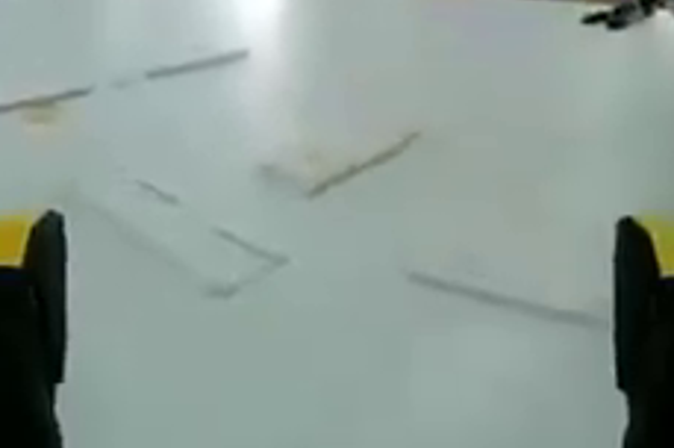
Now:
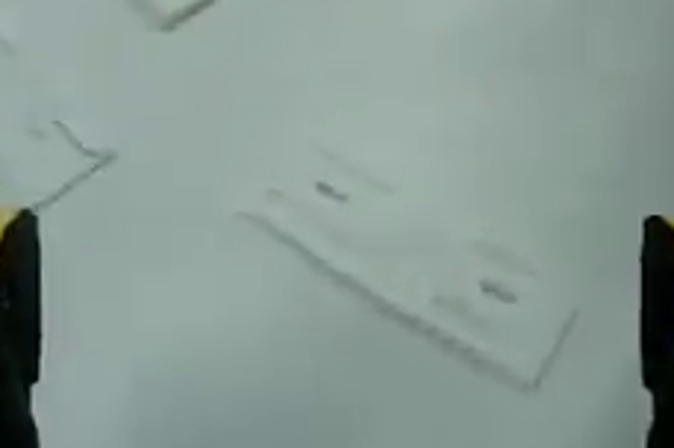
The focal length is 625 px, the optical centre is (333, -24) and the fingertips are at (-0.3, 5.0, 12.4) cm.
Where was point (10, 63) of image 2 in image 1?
[176, 208]
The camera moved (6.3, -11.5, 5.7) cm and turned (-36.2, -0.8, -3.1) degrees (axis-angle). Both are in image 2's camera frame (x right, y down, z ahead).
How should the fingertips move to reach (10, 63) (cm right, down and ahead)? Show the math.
Match in image 1: (176, 208)
Lens distortion: large, but it mostly cancels out here
Without the rotation = (176, 208) rotated by (36.2, 0.8, 3.1) degrees = (188, -210)
Disparity in y = -210 − 63 = -273 px
Pixels from centre = -210 − (-24) = -186 px
Depth = (focal length × move down − pixels from centre × move ahead) ÷ disparity = (625 × (-11.5) − (-186) × 5.7) ÷ (-273) = (-7187.5 − (-1060.2)) ÷ (-273) = -6127.3 ÷ (-273) = 22.4 cm
Right of the camera ≈ -12.9 cm
Down from the camera ≈ 3.5 cm
Offset = (right, down, depth) − fingertips = (-12.9, 3.5, 22.4) − (-0.3, 5.0, 12.4) = (-12.6, -1.5, 10.0) cm
Between the fingers? no
